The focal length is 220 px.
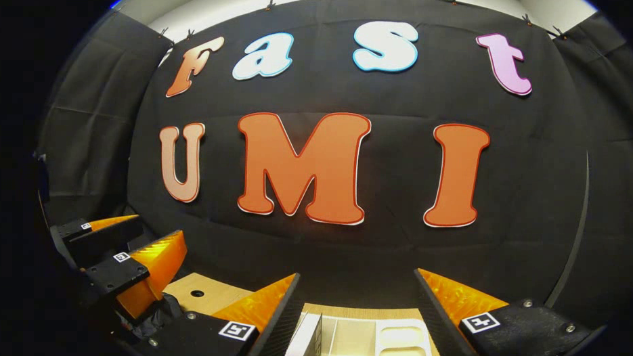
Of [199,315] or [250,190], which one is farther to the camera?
[250,190]

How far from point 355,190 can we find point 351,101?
0.261 metres

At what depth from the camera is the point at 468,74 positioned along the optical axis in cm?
45.0

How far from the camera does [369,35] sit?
52.7 centimetres

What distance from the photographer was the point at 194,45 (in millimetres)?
757

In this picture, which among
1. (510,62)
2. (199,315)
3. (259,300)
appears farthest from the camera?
(510,62)

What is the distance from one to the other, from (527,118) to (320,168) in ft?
2.170

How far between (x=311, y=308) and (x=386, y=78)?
0.845 metres

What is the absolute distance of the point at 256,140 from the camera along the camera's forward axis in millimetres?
598

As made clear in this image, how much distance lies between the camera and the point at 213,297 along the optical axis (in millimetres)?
620

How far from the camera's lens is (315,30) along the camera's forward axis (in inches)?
22.89

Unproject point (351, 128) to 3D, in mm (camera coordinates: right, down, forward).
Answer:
(85, -140, 524)

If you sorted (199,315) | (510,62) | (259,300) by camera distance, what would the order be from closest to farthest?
(199,315) → (259,300) → (510,62)

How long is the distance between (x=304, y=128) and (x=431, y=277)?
20.11 inches

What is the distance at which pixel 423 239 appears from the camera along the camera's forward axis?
518 millimetres

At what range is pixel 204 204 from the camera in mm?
685

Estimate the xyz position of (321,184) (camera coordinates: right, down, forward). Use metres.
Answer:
(0.012, 0.019, 0.555)

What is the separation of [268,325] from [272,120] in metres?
0.576

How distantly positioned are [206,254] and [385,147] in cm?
77.0

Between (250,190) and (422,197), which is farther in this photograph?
(250,190)

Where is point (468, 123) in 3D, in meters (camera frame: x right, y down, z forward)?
(0.392, -0.167, 0.458)

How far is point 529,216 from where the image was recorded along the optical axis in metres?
0.427

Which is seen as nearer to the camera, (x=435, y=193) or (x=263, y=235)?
(x=435, y=193)
